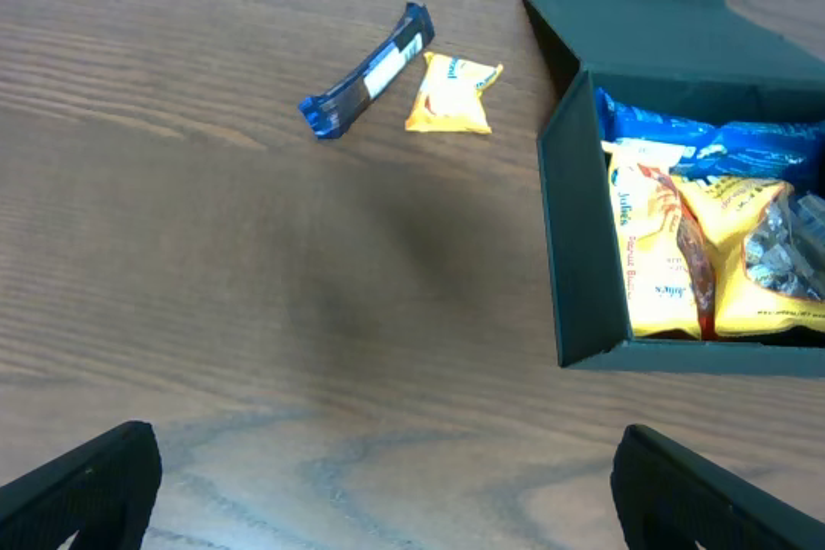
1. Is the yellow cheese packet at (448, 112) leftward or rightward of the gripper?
Right.
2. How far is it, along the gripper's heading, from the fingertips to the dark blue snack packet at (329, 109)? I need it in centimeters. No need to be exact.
Roughly 30cm.
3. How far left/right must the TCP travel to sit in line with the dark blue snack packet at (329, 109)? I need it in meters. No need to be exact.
Left 0.04m.
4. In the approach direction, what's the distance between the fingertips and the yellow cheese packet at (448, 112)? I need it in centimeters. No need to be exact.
Roughly 31cm.
